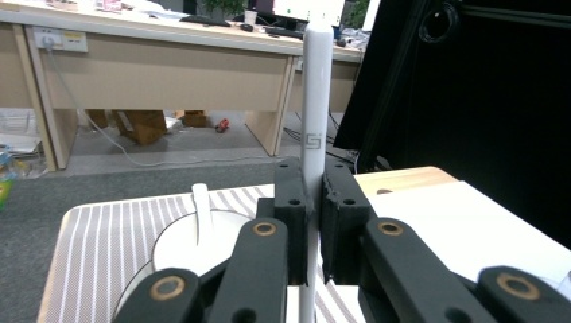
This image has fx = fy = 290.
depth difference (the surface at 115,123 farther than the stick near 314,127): 5.9 ft
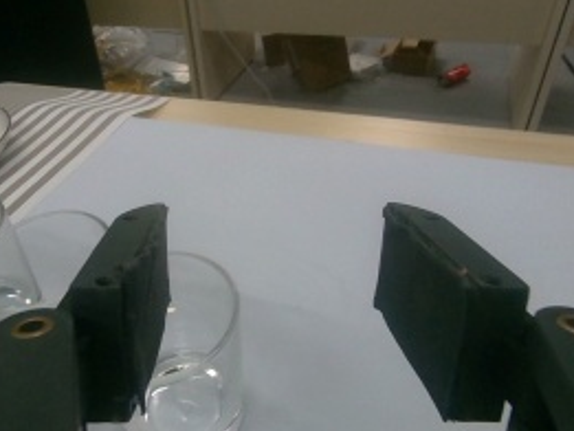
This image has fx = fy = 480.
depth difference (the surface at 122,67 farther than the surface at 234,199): 6.0 ft
